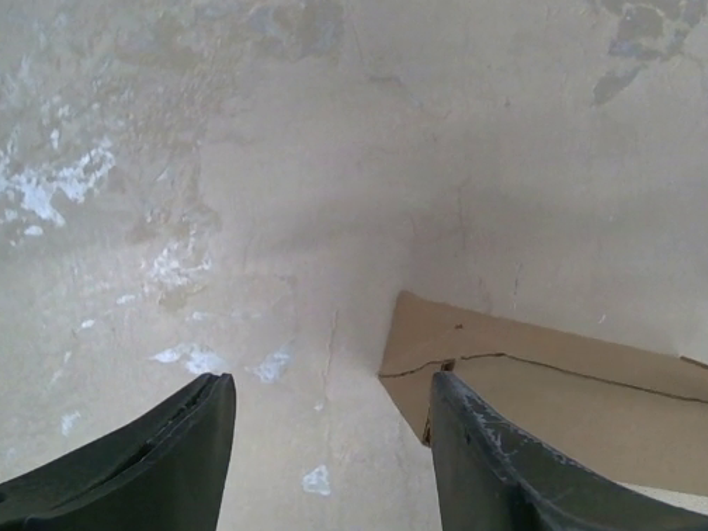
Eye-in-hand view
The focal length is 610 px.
Prompt: For this image, is the spot at pixel x=47, y=47 less than 21 cm away from the camera? (Y/N)
Response: N.

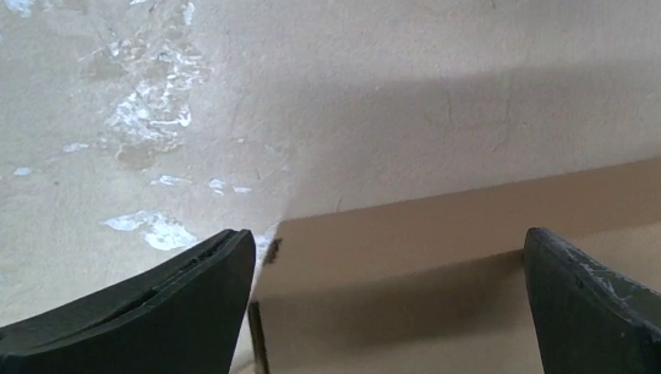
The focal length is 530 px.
Prompt: For this image, is the spot at pixel x=220, y=271 less than 20 cm away from the camera? (Y/N)
Response: Y.

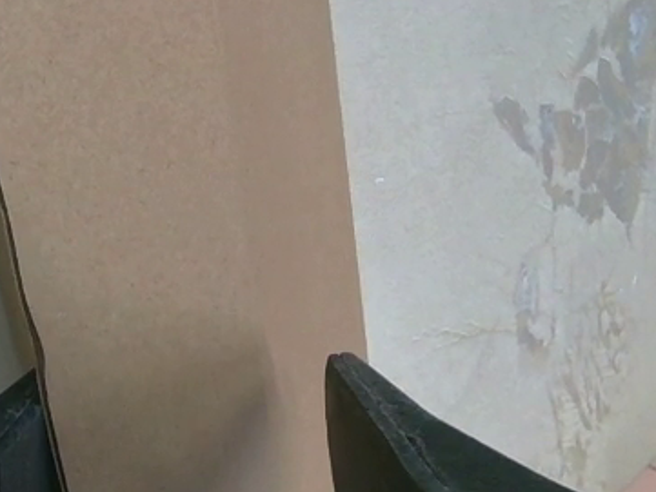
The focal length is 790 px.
Prompt: For this image, is the spot at pixel x=547, y=49 less than 19 cm away from the camera? (Y/N)
Response: N.

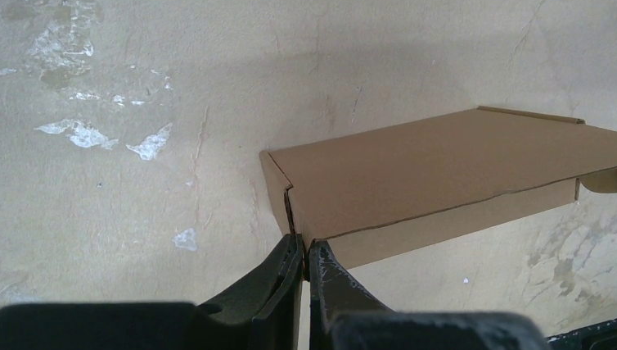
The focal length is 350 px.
Prompt: For this image, is the spot at pixel x=141, y=184 less than 10 cm away from the camera? (Y/N)
Response: N.

